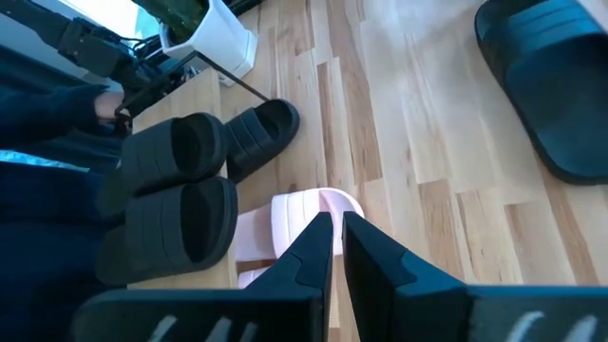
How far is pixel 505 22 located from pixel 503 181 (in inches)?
7.40

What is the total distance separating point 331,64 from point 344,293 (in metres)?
0.375

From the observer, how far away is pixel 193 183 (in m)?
0.371

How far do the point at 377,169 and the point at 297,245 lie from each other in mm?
384

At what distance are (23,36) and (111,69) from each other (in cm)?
188.5

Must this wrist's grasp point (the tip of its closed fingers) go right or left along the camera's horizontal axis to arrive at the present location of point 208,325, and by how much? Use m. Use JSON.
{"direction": "left", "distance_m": 0.022}

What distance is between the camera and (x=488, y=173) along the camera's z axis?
1.228ft

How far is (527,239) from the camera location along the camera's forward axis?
338 millimetres

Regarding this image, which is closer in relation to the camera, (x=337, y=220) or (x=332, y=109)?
(x=337, y=220)

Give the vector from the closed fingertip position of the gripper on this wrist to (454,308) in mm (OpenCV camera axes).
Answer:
(8, -1, -71)

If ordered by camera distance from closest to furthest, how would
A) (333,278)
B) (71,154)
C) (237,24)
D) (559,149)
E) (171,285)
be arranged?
(559,149), (171,285), (333,278), (237,24), (71,154)

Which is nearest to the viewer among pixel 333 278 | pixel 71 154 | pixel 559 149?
pixel 559 149

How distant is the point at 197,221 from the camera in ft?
1.146

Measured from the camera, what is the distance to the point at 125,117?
575mm

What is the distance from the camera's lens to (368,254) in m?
0.074

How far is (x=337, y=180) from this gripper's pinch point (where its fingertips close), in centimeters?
36.7

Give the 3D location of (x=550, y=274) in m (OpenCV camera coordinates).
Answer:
(0.253, 0.108, 0.322)

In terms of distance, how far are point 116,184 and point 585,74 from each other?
610 mm

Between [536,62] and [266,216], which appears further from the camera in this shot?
[266,216]

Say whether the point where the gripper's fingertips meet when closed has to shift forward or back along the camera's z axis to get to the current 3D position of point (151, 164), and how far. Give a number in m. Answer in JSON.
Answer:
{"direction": "forward", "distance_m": 0.251}

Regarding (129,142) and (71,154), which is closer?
(129,142)

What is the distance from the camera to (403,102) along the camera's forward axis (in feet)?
1.488

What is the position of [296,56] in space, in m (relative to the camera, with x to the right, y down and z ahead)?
(-0.026, -0.219, 0.585)

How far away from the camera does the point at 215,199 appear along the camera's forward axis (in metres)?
0.348

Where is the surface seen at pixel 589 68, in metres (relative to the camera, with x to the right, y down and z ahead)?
(0.302, -0.111, 0.331)

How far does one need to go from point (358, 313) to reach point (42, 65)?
2.551 m

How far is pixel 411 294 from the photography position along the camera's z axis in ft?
0.181
